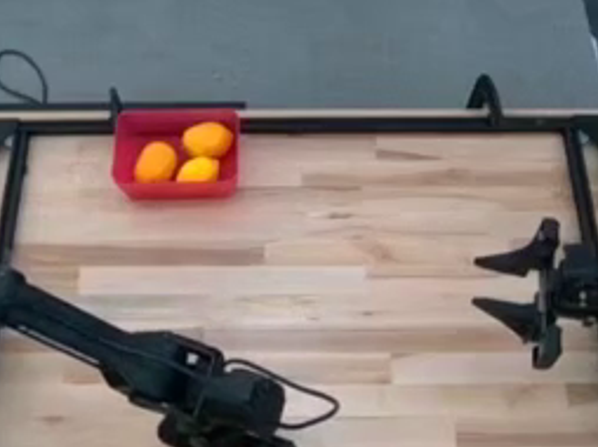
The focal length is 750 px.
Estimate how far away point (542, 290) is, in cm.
89.2
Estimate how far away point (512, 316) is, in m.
0.868
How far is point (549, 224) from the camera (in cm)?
91.1
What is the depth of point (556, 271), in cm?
89.0
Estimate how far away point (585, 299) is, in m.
0.816
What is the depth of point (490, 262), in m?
0.921
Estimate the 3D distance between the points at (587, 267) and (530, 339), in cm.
11.2
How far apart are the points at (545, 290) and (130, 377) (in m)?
0.490
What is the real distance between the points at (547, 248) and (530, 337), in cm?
11.4
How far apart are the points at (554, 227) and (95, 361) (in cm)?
55.7
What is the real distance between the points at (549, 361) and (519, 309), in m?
0.067
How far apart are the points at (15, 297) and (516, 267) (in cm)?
58.5
